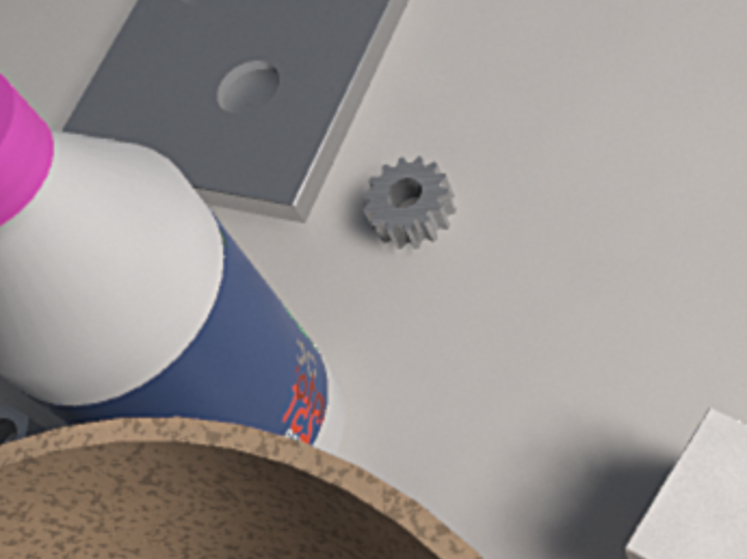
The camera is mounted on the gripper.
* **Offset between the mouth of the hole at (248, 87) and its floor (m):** 0.004
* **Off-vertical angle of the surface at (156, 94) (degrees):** 90
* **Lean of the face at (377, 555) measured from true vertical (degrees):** 12
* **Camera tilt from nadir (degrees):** 35
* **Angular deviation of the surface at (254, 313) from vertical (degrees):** 0
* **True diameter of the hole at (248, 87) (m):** 0.023
